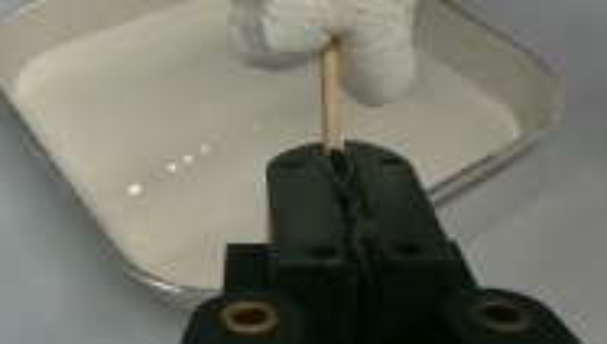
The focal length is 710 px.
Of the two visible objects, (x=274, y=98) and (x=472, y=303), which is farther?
(x=274, y=98)

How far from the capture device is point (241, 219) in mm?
200

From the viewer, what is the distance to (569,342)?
70 mm

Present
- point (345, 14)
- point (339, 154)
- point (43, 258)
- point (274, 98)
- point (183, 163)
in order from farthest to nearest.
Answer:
point (274, 98)
point (183, 163)
point (43, 258)
point (345, 14)
point (339, 154)

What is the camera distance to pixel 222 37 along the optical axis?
263 millimetres

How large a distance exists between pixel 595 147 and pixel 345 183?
0.532 feet

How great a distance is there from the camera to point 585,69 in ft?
0.864

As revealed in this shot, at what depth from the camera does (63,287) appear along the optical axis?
0.598 feet

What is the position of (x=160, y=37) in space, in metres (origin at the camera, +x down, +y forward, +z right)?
(-0.050, 0.261, -0.054)

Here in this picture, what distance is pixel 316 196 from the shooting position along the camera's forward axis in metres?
0.093

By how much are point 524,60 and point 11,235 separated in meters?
0.168

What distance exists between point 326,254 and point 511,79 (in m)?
0.173

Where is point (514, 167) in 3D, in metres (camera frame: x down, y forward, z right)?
(-0.001, 0.224, 0.066)

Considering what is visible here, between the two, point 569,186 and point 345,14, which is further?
point 569,186

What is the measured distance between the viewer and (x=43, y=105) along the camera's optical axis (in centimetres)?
23.1

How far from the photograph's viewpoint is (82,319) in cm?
17.5
